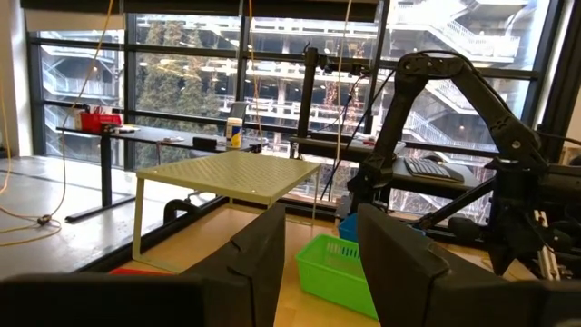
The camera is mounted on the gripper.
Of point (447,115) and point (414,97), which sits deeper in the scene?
Point (447,115)
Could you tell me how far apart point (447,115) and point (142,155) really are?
About 304 cm
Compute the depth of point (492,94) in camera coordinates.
About 55 cm
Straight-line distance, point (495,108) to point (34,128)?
About 479 cm
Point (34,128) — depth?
About 365 cm
